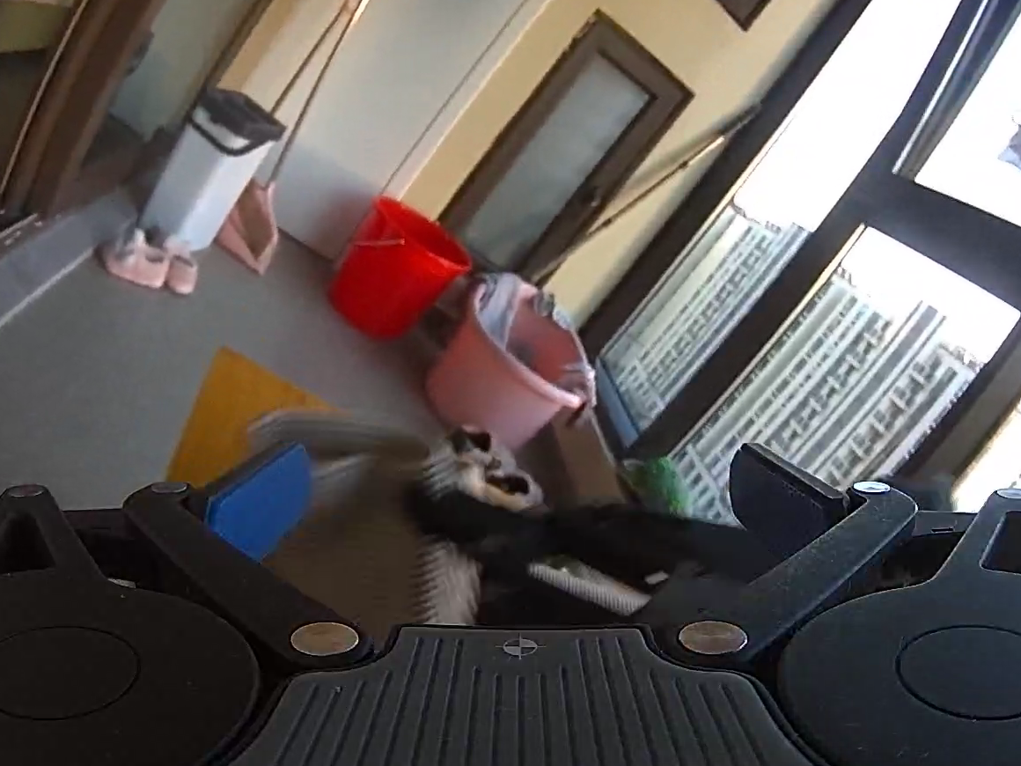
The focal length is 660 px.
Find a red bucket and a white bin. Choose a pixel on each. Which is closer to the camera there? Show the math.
Red bucket: pixel (397, 271), depth ≈ 177.8 cm
White bin: pixel (212, 174), depth ≈ 137.8 cm
Comparison: 137.8 < 177.8
Answer: white bin
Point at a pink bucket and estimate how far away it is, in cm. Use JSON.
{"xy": [507, 386], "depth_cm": 163.5}
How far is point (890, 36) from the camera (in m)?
1.747
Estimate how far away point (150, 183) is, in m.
1.567
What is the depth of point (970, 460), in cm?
91.2
